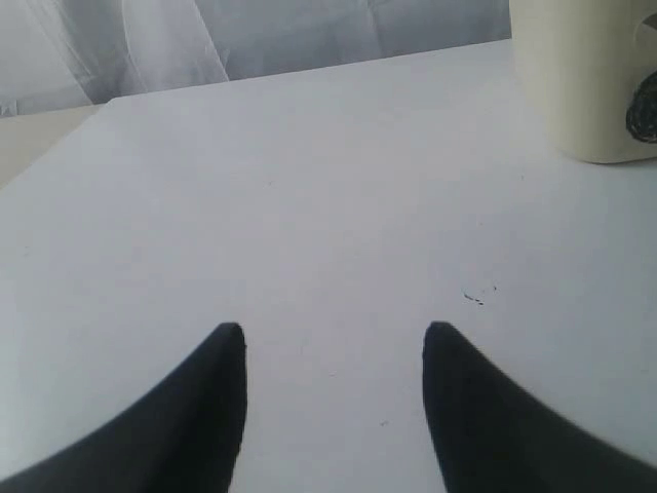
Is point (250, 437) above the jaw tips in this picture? No.
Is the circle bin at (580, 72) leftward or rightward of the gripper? The circle bin at (580, 72) is positioned to the gripper's right.
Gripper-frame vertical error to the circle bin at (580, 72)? The TCP, moving up or down in gripper coordinates to center on the circle bin at (580, 72), needs to go 4.6 centimeters up.
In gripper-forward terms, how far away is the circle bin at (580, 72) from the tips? The fingertips would draw even with the circle bin at (580, 72) after a forward move of 26.5 centimeters.
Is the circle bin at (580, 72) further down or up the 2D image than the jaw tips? In the 2D image, the circle bin at (580, 72) appears further up.
